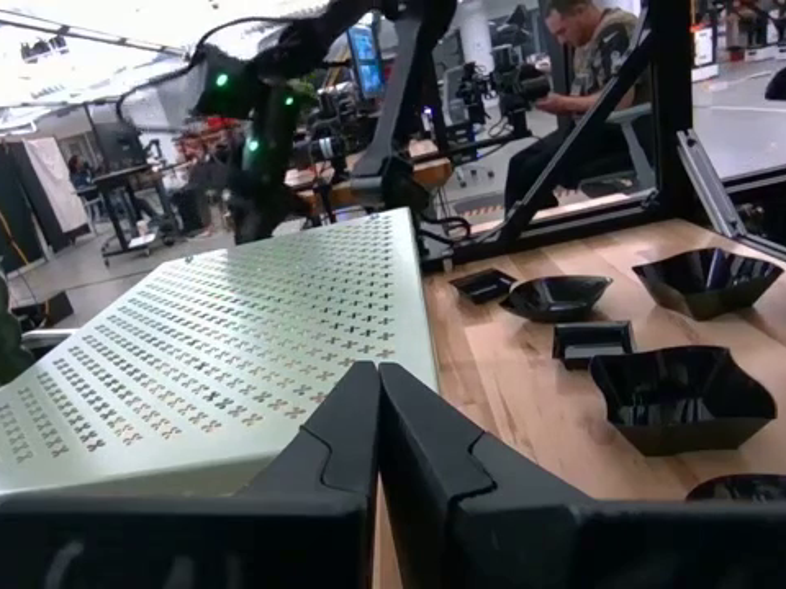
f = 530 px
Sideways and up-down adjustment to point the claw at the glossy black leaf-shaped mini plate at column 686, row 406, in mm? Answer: 280 mm to the right / 177 mm down
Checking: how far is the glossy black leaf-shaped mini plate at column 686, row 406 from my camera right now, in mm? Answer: Around 436 mm
